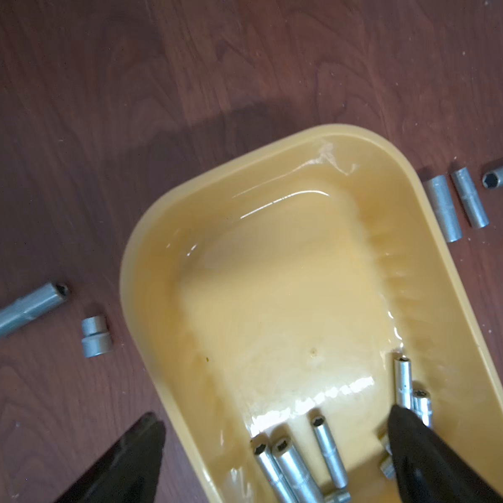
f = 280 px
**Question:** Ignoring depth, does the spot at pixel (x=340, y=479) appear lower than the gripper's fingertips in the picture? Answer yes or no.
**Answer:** Yes.

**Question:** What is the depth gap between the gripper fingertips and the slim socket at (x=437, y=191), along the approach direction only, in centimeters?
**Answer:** About 15.4 centimeters.

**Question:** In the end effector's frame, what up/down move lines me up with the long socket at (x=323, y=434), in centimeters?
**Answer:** 10.6 centimeters down.

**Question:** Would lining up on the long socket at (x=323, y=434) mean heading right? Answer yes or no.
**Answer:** Yes.

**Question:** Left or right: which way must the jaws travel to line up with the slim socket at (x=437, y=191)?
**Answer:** Right.

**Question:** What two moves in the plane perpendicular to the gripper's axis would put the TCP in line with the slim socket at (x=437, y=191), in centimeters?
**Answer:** 12.2 centimeters right, then 3.2 centimeters up.

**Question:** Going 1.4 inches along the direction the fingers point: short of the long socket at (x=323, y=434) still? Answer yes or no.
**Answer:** Yes.

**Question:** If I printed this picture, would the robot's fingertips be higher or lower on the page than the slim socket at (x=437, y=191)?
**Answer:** Lower.

